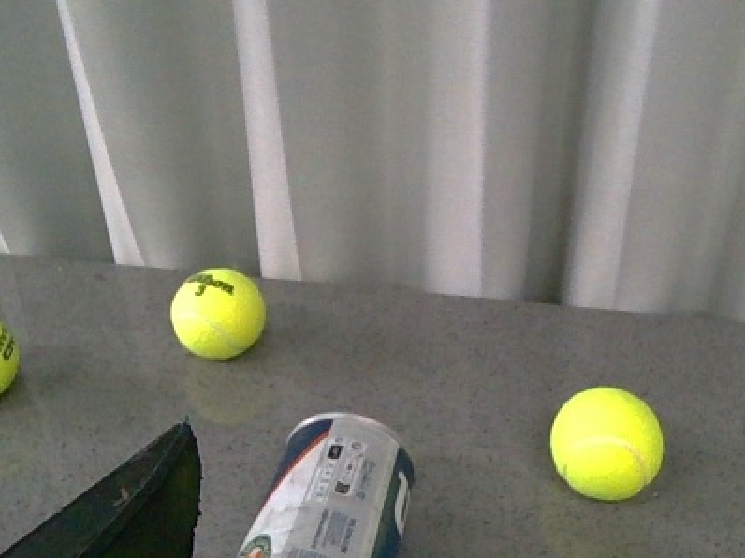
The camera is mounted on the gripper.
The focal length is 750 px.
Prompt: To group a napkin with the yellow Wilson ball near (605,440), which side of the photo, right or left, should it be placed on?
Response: Right

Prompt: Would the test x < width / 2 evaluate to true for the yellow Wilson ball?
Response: No

